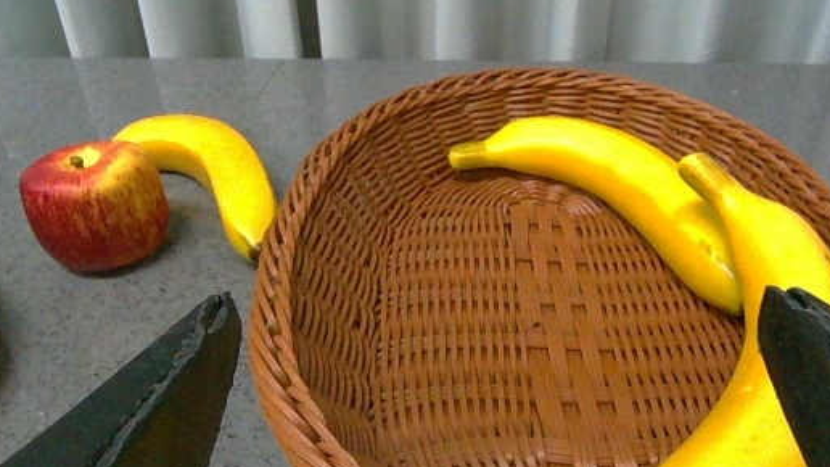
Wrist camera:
Which side of the long yellow banana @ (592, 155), left or right as the camera sees it, would you poke so that it slides closer to the apple? Answer in JSON.
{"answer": "right"}
If the long yellow banana were turned to face toward the apple, which way would it face in the image, left or right? Answer in JSON.
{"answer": "left"}
